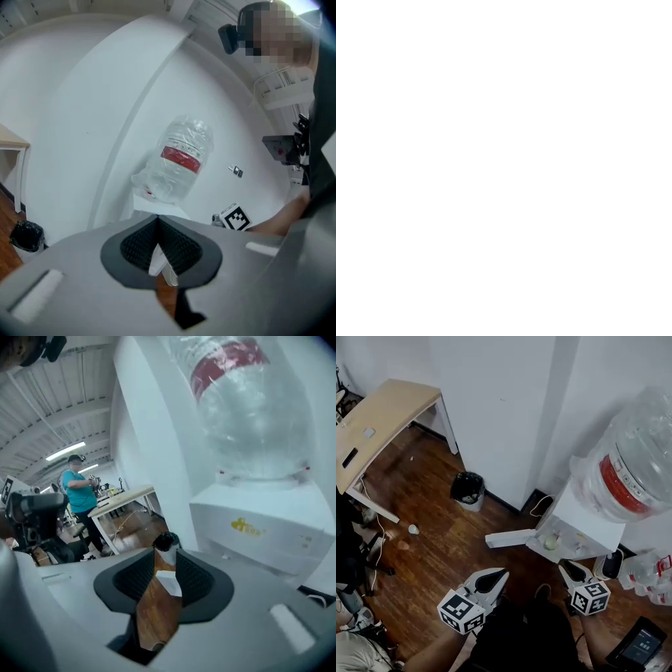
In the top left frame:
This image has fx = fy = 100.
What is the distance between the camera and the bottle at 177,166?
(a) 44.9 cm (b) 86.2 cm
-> a
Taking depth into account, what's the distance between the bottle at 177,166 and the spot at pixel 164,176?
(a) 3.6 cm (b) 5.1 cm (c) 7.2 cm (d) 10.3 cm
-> c
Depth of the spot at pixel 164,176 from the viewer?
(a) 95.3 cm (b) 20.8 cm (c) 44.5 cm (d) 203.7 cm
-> c
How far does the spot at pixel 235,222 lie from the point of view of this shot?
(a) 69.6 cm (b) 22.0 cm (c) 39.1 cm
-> b
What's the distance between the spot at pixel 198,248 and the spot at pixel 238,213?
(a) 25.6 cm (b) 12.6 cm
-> a
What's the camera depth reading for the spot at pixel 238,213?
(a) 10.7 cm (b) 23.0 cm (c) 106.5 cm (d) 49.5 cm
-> b
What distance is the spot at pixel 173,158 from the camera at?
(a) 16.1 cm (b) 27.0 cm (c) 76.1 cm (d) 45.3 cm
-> d
